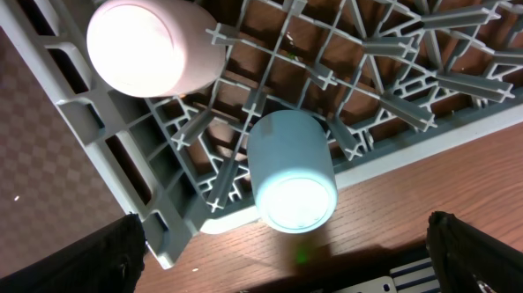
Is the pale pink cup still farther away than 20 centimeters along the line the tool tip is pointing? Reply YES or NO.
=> NO
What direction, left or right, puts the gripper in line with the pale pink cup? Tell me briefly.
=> For the pale pink cup, it's left.
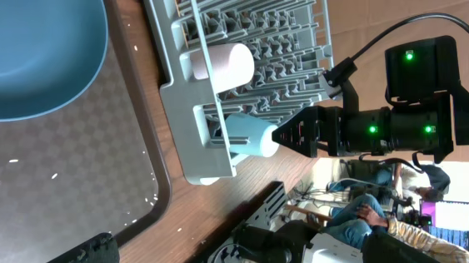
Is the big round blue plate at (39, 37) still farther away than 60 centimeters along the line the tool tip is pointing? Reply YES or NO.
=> NO
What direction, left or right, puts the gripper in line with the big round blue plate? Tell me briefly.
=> For the big round blue plate, it's left.
